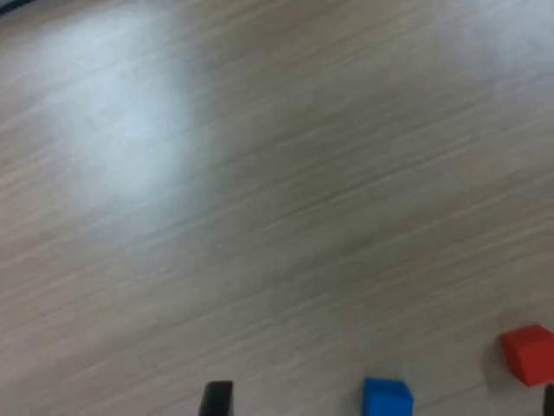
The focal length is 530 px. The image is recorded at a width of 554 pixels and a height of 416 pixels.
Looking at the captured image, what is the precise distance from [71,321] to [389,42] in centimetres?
26.1

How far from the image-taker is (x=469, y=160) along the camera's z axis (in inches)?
12.83

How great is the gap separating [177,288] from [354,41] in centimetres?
18.7

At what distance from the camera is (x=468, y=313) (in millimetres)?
331

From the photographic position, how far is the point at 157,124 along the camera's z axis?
1.069 ft

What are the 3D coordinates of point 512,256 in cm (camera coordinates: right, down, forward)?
(14.6, 2.9, 32.9)

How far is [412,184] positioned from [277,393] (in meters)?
0.155

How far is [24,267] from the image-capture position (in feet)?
1.084

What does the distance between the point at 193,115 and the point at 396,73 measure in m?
0.127

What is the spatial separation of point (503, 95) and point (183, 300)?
23.3 centimetres

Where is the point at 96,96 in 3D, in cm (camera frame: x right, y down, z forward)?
(-10.9, -6.9, 32.5)

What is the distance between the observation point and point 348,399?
1.097 ft

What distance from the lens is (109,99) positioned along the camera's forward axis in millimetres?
325

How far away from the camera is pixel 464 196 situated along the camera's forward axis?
1.073ft

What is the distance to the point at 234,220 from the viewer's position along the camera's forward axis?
328 millimetres

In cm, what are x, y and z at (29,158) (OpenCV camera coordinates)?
(-15.1, -3.2, 32.7)

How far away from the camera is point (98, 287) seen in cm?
33.1

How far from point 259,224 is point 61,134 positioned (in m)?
0.133
